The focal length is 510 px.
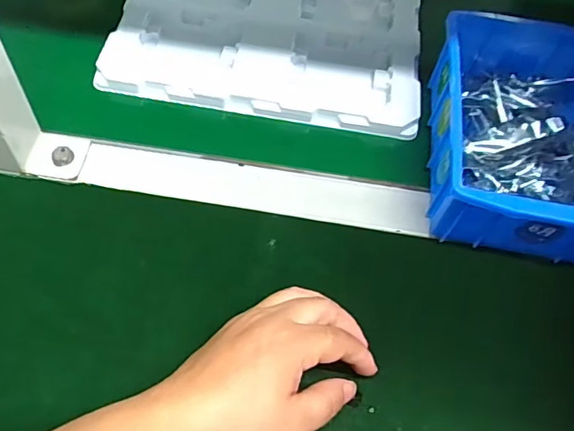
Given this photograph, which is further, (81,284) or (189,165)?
(189,165)

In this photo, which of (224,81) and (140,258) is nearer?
(140,258)

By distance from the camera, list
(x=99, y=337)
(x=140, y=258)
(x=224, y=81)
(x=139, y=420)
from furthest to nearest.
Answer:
(x=224, y=81), (x=140, y=258), (x=99, y=337), (x=139, y=420)

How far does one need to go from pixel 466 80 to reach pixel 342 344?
28.7 centimetres

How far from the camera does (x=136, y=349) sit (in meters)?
0.311

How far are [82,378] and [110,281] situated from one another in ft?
0.215

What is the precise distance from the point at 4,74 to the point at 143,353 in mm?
206

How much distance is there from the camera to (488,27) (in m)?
0.447

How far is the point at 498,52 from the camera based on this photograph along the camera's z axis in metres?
0.459

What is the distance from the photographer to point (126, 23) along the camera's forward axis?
1.541ft

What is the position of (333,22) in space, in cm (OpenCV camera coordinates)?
(4.4, -18.9, 50.9)

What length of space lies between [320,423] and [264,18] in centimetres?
37.7

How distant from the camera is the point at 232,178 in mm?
394

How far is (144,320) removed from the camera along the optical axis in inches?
12.62

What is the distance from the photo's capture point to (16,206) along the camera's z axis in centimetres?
35.7

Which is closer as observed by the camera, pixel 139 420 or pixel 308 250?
pixel 139 420

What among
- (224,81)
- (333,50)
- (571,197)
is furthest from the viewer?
(333,50)

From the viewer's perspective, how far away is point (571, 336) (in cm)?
38.0

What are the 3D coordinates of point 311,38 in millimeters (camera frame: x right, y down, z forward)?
(22, -168, 491)

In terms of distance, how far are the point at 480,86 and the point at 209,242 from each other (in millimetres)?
276

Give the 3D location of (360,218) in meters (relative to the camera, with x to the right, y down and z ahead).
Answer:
(0.055, 0.003, 0.388)

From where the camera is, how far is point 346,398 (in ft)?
0.943

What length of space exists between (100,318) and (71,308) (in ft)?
0.068
